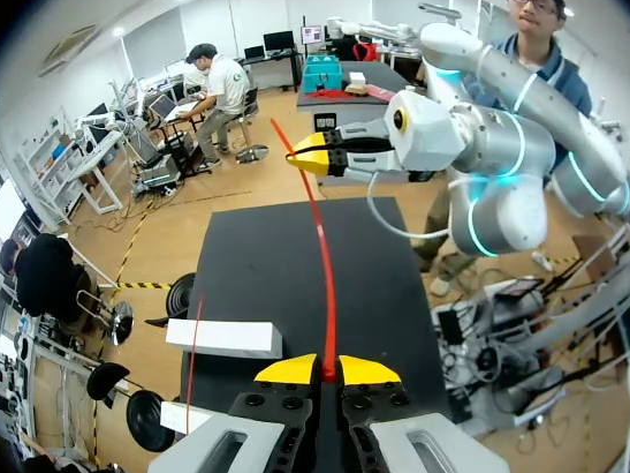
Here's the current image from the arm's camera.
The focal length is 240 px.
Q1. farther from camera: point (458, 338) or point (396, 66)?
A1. Point (396, 66)

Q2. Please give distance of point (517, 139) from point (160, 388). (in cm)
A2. Around 191.2 cm

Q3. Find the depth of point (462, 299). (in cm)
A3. Around 134.8 cm

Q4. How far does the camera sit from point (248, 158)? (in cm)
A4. Around 246.1 cm

